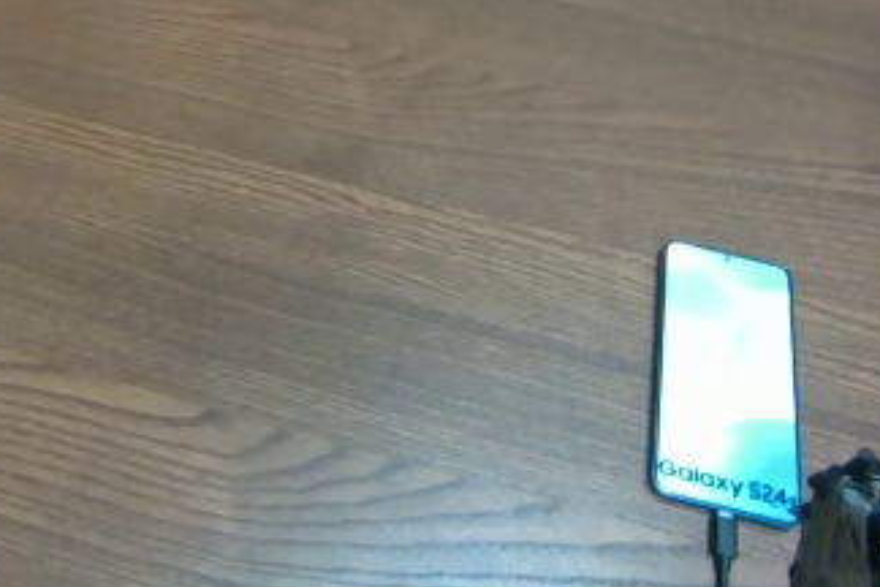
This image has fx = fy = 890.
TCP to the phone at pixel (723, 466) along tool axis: 28 centimetres
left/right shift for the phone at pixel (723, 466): Right 21 centimetres
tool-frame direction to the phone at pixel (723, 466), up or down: Down
